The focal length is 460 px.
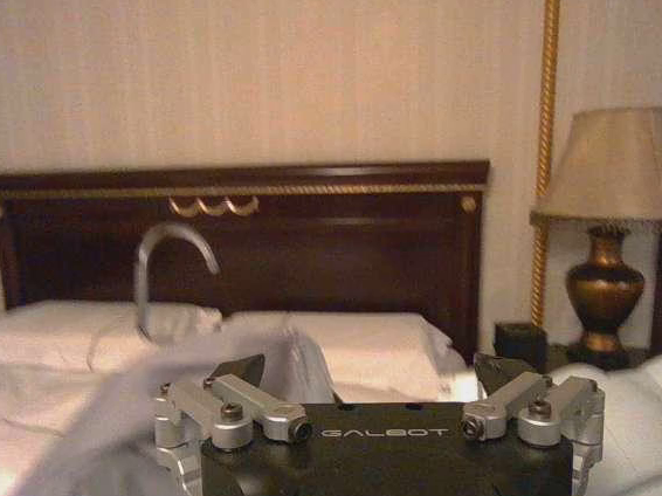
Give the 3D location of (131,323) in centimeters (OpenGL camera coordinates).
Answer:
(-67.8, -25.7, -157.8)

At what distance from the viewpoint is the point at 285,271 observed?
5.632 ft

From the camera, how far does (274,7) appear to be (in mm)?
1633

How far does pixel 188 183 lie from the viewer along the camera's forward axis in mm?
1722

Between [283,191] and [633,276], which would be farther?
[283,191]

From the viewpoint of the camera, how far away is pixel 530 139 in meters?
1.533

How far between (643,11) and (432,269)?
1050 mm

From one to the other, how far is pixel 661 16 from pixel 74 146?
212.2 cm

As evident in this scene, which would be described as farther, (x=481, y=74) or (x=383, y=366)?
(x=481, y=74)

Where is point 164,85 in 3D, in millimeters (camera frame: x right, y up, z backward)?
(-623, 606, -1749)

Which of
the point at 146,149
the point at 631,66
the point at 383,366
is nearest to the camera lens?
the point at 383,366

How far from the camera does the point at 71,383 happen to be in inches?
45.84

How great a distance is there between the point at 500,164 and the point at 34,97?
1.801m

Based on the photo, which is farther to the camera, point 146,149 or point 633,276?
point 146,149

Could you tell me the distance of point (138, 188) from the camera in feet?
5.772

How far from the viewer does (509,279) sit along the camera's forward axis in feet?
5.290

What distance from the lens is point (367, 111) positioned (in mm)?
1624

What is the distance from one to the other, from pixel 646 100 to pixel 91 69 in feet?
6.477

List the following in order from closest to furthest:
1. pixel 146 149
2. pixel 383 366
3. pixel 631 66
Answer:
pixel 383 366
pixel 631 66
pixel 146 149

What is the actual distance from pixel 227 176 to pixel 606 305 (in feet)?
4.270

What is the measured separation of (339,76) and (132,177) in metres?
0.855

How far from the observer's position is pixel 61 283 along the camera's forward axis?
1.904 metres

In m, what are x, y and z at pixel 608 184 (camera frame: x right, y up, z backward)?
(0.723, 0.166, -1.171)
